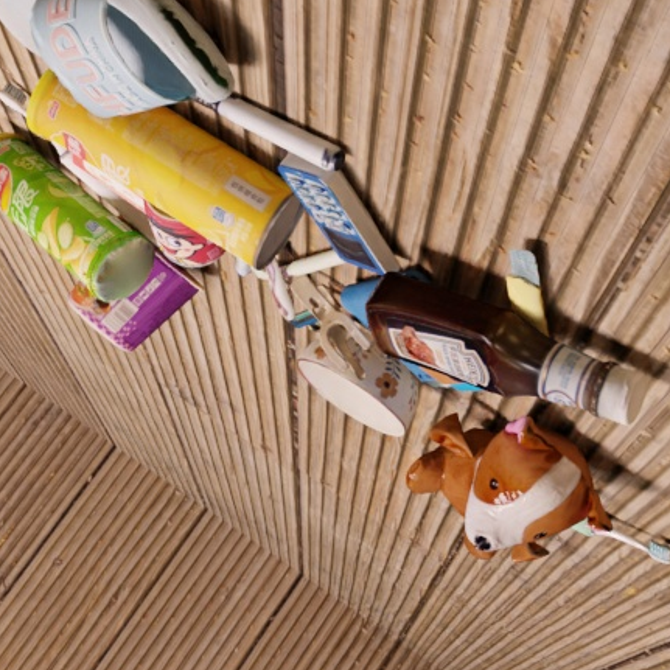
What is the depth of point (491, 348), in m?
0.95
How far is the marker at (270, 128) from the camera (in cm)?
96.6
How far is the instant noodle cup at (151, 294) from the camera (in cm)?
139.8
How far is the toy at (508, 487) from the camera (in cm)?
119.9
